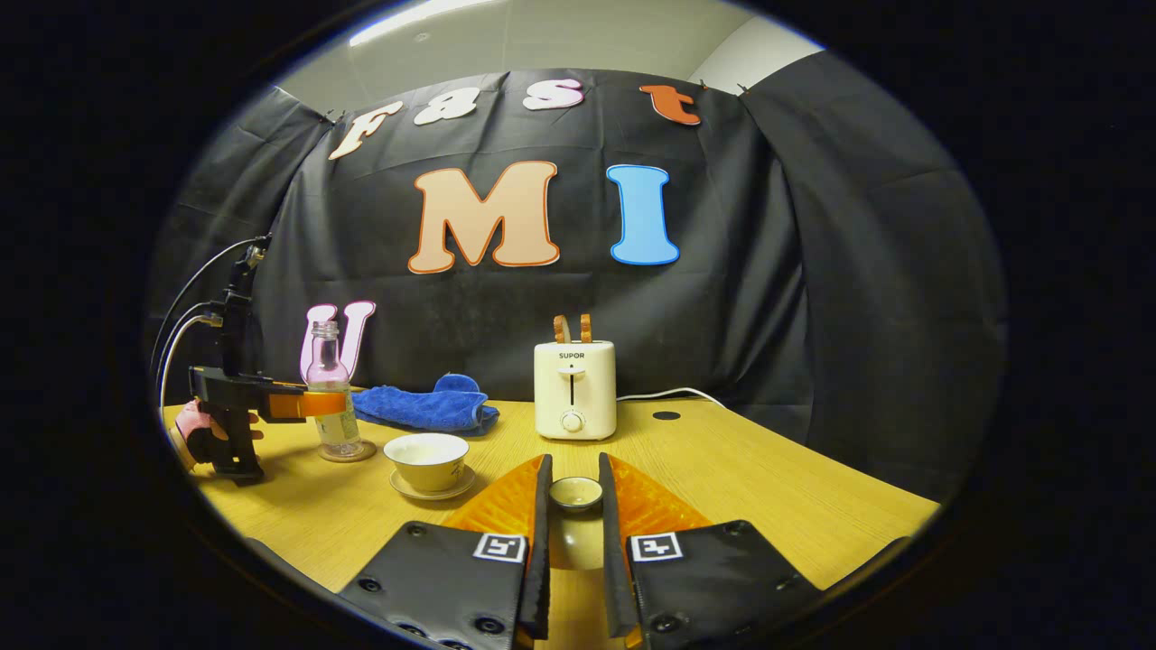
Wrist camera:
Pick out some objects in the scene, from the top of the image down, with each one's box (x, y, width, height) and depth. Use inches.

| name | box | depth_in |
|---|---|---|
| black curtain | [255, 70, 556, 371] | 25.4 |
| orange letter | [408, 161, 152, 113] | 26.0 |
| blue letter | [607, 164, 72, 101] | 26.4 |
| white toaster | [534, 340, 83, 100] | 17.0 |
| blue towel | [352, 374, 147, 62] | 18.5 |

